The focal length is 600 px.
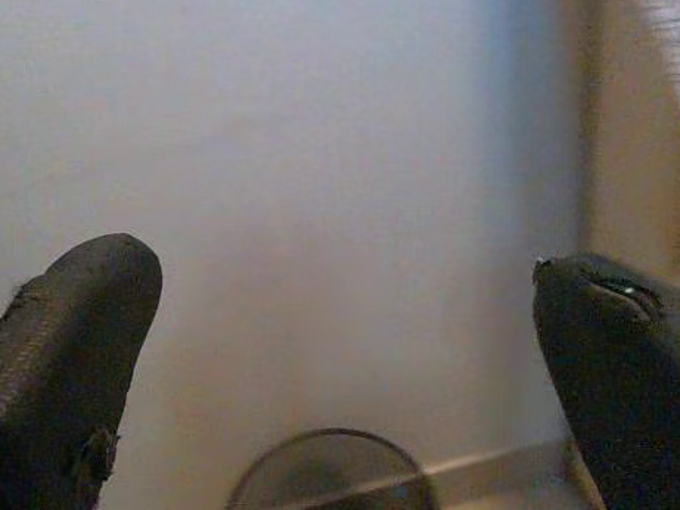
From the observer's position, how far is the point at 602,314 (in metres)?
0.08

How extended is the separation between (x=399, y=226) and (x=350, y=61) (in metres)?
0.19

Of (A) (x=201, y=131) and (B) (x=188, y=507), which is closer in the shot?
(A) (x=201, y=131)

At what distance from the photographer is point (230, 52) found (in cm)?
52.9

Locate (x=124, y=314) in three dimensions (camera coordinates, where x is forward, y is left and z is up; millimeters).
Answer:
(86, 31, -9)

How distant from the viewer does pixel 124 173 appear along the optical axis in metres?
0.57

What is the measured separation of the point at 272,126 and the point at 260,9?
0.355ft

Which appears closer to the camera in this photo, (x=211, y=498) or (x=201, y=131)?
(x=201, y=131)

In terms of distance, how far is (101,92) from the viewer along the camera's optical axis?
522 mm

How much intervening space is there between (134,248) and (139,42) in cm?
47.5

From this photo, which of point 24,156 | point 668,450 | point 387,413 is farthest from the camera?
point 387,413

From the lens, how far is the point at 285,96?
56.1 centimetres

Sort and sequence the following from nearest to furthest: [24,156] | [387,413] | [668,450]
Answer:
[668,450]
[24,156]
[387,413]

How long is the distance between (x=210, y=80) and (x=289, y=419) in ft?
1.49

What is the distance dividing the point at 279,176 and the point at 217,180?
62mm

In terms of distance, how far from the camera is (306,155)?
59.7 cm

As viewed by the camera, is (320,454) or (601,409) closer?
(601,409)

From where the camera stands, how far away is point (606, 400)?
0.08 m

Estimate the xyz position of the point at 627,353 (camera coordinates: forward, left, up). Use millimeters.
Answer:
(78, -36, -12)

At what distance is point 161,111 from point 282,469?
1.693 ft

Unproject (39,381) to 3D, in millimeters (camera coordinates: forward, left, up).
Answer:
(62, 32, -13)

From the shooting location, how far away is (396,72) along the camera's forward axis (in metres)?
0.57

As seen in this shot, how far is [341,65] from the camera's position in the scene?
1.826 feet
